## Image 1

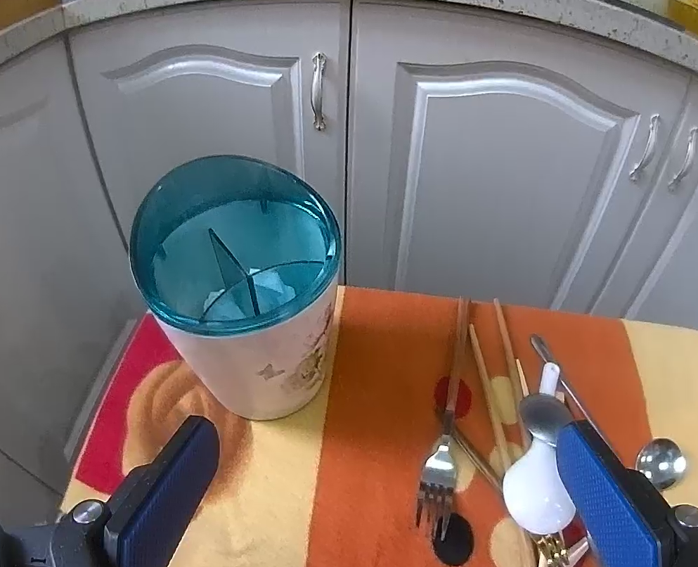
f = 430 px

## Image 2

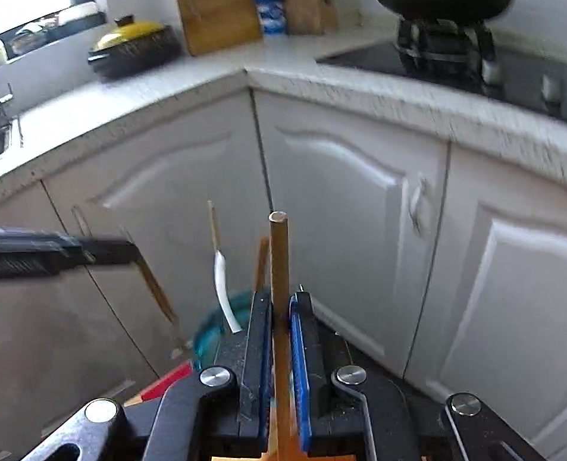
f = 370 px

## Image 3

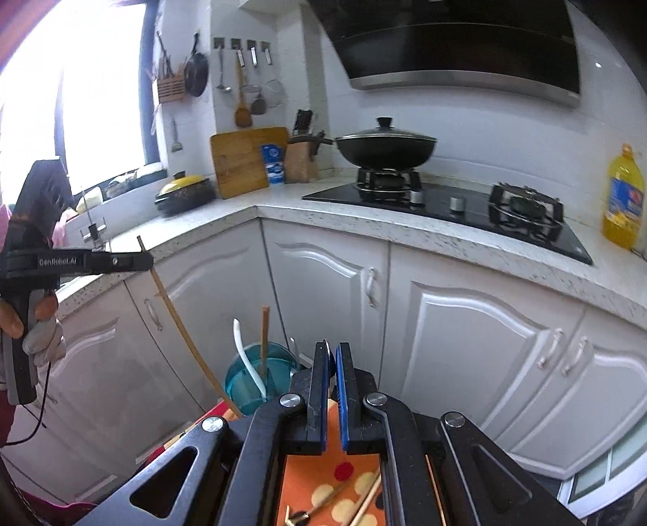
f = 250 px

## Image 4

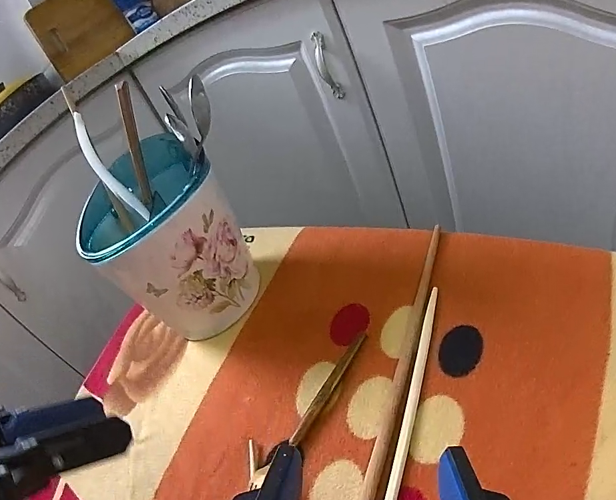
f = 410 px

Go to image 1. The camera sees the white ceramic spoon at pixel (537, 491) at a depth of 22.0 cm.
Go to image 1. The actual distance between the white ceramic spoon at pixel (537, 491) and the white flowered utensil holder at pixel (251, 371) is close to 18.3 cm.
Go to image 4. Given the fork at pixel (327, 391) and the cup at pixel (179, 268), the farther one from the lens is the cup.
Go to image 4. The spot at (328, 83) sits 55.7 cm from the camera.
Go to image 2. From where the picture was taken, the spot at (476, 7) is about 49.7 cm away.
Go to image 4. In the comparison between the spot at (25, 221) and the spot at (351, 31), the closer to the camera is the spot at (351, 31).
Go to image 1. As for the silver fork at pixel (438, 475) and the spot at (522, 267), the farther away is the spot at (522, 267).
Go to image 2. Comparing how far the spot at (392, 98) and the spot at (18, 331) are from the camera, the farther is the spot at (18, 331).
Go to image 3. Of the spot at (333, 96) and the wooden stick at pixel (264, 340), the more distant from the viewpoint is the spot at (333, 96).
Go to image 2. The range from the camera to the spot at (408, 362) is 82.1 cm.
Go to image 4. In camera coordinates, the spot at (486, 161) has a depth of 53.2 cm.
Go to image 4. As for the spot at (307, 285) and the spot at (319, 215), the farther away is the spot at (319, 215).
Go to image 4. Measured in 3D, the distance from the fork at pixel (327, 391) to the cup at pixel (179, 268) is 13.2 cm.
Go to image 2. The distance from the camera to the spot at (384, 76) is 54.4 cm.
